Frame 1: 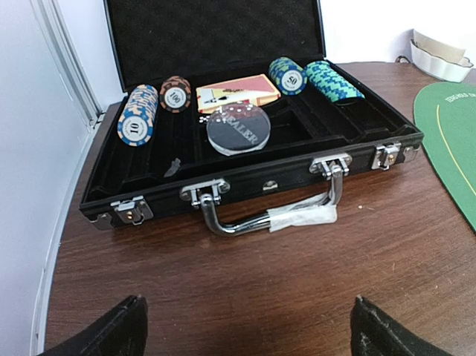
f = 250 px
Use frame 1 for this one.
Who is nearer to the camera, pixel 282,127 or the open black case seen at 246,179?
the open black case seen at 246,179
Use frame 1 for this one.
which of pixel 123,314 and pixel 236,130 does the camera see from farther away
Farther: pixel 236,130
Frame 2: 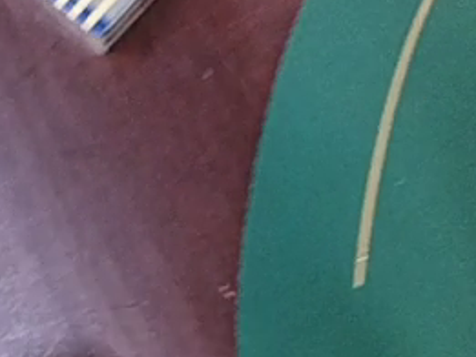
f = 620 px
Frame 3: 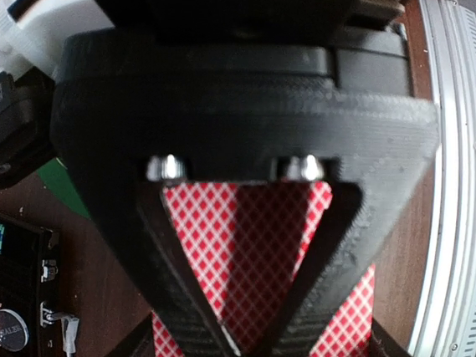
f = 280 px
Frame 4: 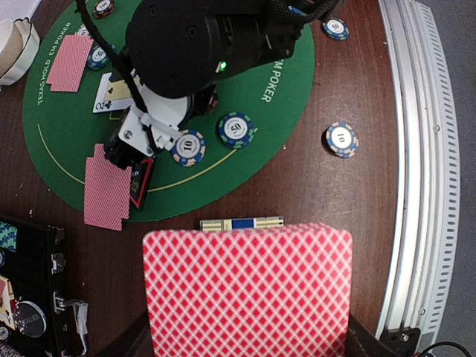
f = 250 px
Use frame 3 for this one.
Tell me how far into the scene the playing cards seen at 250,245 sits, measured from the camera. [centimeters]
I'd estimate 7.5 cm.
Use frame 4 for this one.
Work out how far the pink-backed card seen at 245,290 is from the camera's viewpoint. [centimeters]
Its depth is about 6.8 cm.
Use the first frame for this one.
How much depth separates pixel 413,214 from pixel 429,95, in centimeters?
Depth difference is 12.3 cm.
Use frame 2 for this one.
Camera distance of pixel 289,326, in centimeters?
Close to 18.1 cm.
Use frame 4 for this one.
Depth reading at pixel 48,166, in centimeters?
Around 29.0 cm.
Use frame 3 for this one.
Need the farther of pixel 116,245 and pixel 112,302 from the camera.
Pixel 112,302 is the more distant one.
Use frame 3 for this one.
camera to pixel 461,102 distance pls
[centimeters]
I'd say 30.0 cm.
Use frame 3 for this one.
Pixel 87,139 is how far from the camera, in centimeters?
The depth is 4.1 cm.
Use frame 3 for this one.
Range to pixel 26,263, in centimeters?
Around 26.3 cm.
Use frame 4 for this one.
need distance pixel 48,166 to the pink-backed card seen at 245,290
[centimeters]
Straight line: 36.8 cm.
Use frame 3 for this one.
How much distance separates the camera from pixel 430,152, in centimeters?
About 4.2 cm.
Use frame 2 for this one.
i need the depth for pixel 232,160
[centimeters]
The camera is 18.3 cm from pixel 232,160.
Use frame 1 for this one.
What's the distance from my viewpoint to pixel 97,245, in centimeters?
Looks like 19.0 cm.
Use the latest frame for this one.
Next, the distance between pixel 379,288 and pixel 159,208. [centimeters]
Estimated: 30.2 cm.
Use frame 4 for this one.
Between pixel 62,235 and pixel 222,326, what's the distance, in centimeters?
About 31.3 cm, straight-line.
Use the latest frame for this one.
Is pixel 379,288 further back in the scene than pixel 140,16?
Yes
